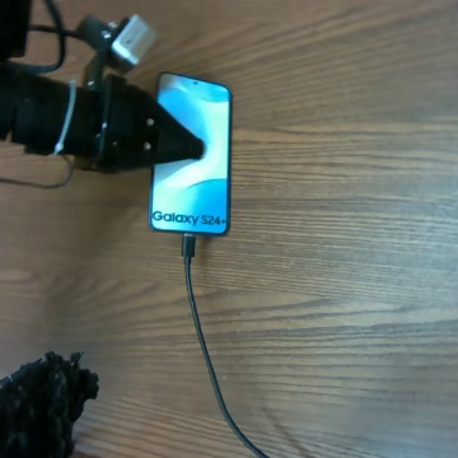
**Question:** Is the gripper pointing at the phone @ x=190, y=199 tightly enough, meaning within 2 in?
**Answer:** no

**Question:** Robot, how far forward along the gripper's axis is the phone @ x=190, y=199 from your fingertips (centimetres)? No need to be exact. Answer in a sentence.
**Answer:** The approach depth from the fingertips to the phone @ x=190, y=199 is about 30 cm.

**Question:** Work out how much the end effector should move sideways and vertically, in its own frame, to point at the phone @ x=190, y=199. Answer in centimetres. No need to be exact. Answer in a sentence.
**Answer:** Move the gripper 9 cm to the left and 7 cm down.

